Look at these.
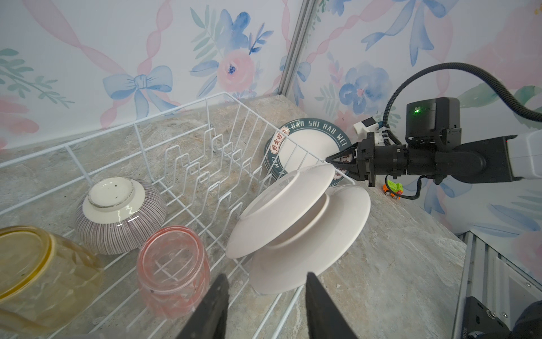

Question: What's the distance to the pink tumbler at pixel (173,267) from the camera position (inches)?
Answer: 7.5

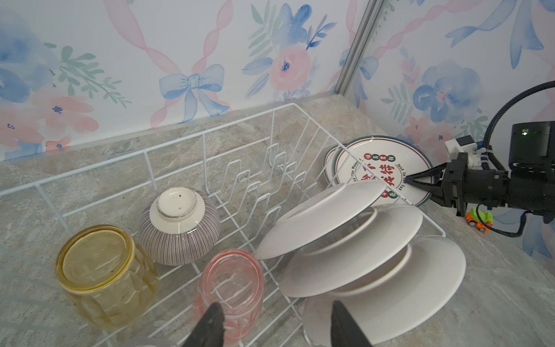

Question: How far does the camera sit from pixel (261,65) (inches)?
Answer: 23.6

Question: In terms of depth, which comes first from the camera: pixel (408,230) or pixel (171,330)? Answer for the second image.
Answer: pixel (408,230)

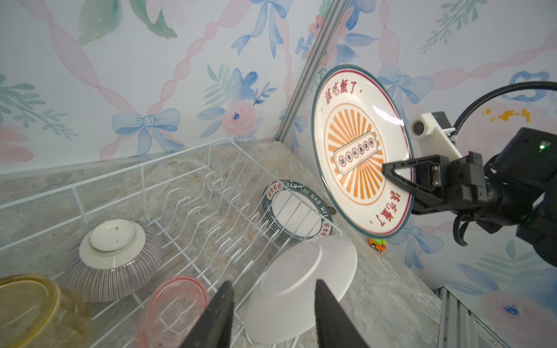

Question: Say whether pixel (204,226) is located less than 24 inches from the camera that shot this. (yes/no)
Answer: Yes

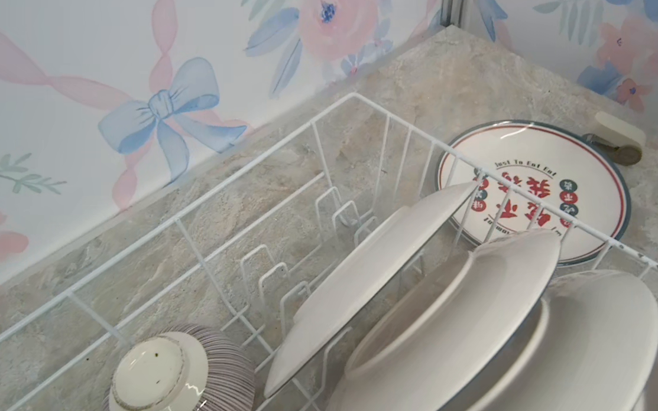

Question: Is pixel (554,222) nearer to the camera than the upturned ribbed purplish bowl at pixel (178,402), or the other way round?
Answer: upturned ribbed purplish bowl at pixel (178,402)

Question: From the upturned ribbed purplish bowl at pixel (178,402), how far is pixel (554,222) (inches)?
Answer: 15.0

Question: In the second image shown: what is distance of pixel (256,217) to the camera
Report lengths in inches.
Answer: 16.7

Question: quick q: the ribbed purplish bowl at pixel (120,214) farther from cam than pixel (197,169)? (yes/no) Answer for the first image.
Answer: No

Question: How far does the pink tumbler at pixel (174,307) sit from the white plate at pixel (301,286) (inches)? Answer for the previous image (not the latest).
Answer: 5.8

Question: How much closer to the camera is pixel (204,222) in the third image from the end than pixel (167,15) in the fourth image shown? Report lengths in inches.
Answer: 4.8

